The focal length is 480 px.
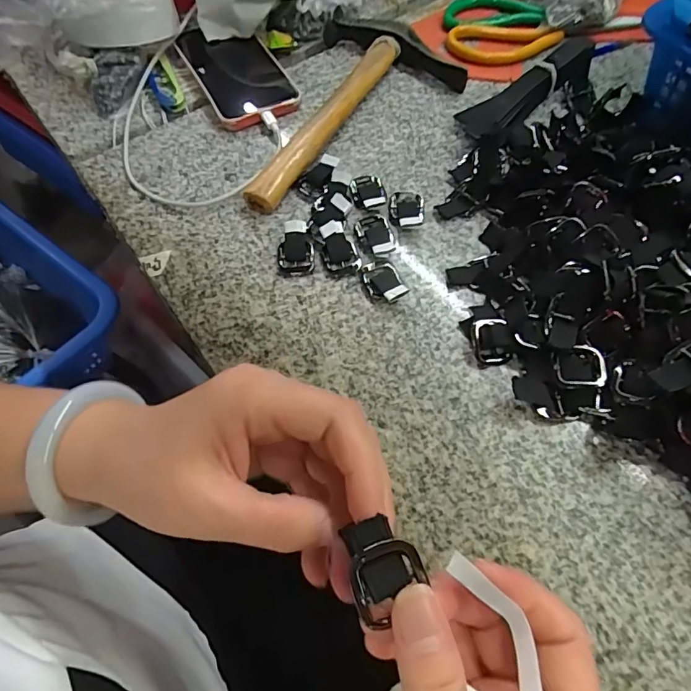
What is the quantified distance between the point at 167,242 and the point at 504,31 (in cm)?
37.9

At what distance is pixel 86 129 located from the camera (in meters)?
0.433

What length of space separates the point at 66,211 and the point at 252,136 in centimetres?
130.5

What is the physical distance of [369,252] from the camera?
1.128ft

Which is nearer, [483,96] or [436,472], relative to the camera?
[436,472]

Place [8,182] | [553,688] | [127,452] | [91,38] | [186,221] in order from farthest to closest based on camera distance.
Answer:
[8,182], [91,38], [186,221], [127,452], [553,688]

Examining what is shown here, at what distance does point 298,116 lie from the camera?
0.426 m

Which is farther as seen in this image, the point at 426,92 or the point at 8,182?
the point at 8,182

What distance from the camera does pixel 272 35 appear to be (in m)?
0.460

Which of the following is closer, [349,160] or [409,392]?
[409,392]

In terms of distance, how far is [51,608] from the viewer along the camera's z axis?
10.80 inches

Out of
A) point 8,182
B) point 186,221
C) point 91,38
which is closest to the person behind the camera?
point 186,221

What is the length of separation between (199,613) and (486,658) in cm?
23.8

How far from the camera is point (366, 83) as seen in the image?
416mm

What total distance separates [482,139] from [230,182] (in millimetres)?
200

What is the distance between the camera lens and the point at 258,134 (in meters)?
0.416

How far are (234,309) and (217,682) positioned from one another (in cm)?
23.7

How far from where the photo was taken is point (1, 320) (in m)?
0.571

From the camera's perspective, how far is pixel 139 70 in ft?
1.437

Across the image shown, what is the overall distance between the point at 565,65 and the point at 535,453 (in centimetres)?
33.5

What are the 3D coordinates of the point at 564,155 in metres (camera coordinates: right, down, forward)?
(0.163, -0.141, 0.360)

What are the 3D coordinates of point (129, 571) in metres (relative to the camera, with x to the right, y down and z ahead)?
(-0.148, 0.155, 0.334)

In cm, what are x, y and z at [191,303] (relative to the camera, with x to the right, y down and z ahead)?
(-10.7, -2.9, 33.4)
